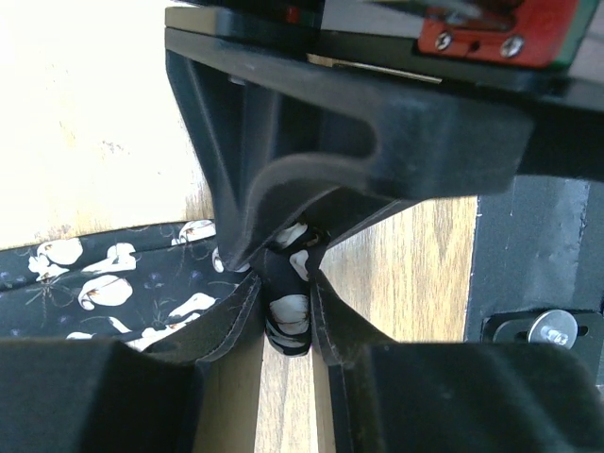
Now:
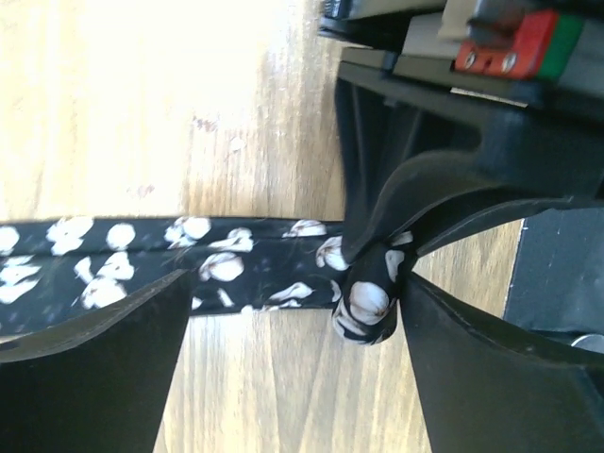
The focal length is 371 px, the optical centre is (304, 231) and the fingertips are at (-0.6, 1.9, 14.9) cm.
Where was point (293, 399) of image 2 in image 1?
[265, 427]
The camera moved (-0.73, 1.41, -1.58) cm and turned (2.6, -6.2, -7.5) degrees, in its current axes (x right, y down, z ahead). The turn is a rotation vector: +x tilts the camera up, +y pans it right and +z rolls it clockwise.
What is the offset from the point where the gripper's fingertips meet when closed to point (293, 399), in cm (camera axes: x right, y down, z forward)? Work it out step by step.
Match in image 1: (265, 427)
Lens distortion: small
Without the rotation = (265, 427) rotated by (-2.6, 6.2, 7.5) degrees = (278, 443)
Parallax in y = 443 - 399 = 44 px
Pixels from centre = 443 - 231 = 212 px
Depth = (focal length * move down - pixels from centre * move ahead) / parallax = (371 * 1.41 - 212 * (-1.58)) / 44 = (523.11 - (-334.96)) / 44 = 858.07 / 44 = 19.5 cm
Right of the camera = (x - centre x) * depth / focal length = (293 - 304) * 19.5 / 371 = -0.6 cm
Down from the camera = (y - centre y) * depth / focal length = (399 - 231) * 19.5 / 371 = 8.8 cm
From the fingertips = (right, down, depth) - fingertips = (-0.6, 8.8, 19.5) - (-0.6, 1.9, 14.9) = (0.0, 6.9, 4.6) cm
Between the fingers? no
